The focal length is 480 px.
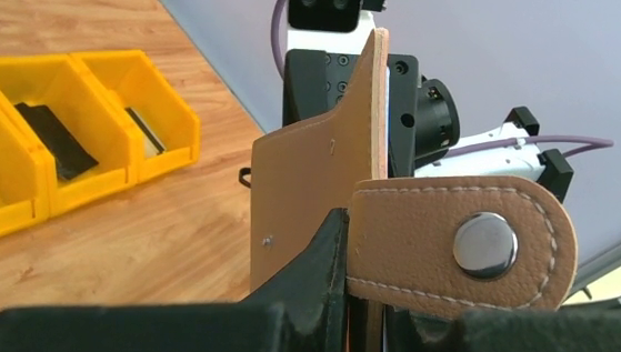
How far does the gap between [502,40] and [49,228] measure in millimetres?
715

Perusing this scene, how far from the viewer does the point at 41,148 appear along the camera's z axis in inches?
20.85

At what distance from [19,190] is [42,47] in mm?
290

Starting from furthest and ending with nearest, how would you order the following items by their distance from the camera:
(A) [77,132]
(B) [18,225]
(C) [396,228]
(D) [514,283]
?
(A) [77,132]
(B) [18,225]
(C) [396,228]
(D) [514,283]

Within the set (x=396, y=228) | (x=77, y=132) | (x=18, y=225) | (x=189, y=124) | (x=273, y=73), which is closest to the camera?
(x=396, y=228)

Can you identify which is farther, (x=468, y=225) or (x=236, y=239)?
(x=236, y=239)

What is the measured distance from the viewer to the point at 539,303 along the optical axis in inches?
2.77

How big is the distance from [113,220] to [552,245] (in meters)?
0.626

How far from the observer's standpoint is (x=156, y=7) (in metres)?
0.988

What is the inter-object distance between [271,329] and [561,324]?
22 millimetres

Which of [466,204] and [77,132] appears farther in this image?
[77,132]

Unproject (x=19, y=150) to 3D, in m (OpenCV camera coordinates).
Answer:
(-0.291, -0.026, 0.522)

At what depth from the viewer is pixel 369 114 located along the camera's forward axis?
0.134 metres

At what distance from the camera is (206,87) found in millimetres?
935

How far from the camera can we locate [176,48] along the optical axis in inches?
37.33

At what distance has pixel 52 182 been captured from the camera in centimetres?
53.8

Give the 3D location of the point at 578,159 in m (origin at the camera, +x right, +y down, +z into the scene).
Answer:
(0.460, -0.028, 0.771)

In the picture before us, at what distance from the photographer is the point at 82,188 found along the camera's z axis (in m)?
0.578

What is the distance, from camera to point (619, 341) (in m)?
0.031

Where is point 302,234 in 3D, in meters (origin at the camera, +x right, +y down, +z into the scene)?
(-0.002, 0.021, 0.172)

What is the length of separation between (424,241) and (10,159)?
550mm

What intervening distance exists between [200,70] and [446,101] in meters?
0.704
